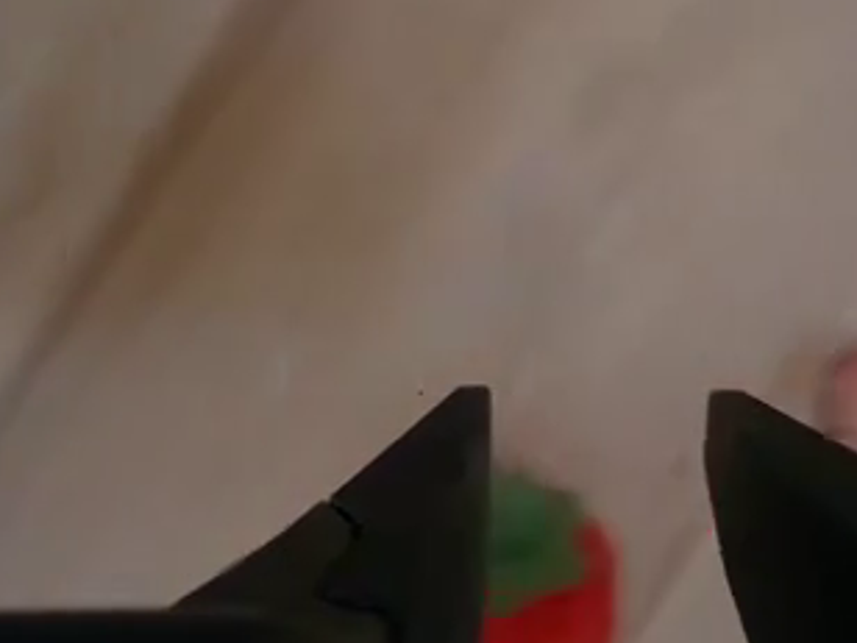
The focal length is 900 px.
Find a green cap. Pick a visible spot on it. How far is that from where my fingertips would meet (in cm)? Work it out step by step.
Where the fingertips would meet: at (602, 439), depth ~ 11.0 cm
Green cap: at (527, 533), depth ~ 16.4 cm
Ahead = object depth - fingertip depth = 16.4 - 11.0 = 5.4 cm
Right of the fingertips ~ -0.9 cm
Down from the fingertips ~ 2.7 cm
Straight-line distance = sqrt(ahead**2 + right**2 + down**2) = sqrt(5.4**2 + (-0.9)**2 + 2.7**2) = 6.1 cm
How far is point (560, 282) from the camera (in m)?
0.166
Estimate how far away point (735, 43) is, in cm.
16.8
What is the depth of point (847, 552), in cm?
7.1
